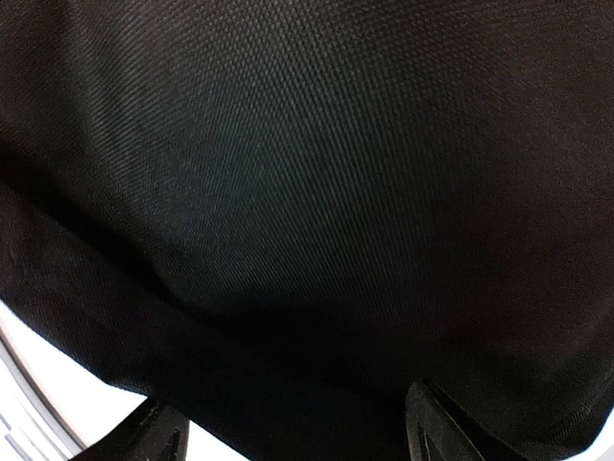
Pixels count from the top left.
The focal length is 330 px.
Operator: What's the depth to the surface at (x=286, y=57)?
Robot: 0.062 metres
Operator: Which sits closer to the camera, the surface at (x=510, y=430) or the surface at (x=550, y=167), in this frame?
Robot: the surface at (x=550, y=167)
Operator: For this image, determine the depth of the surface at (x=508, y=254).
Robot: 0.079 metres
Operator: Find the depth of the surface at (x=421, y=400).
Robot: 0.083 metres
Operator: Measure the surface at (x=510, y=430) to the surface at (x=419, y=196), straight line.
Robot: 0.107 metres
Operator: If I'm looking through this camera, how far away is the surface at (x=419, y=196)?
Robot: 0.073 metres
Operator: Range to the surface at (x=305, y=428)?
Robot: 0.089 metres
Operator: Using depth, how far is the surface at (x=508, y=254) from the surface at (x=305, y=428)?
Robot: 0.079 metres
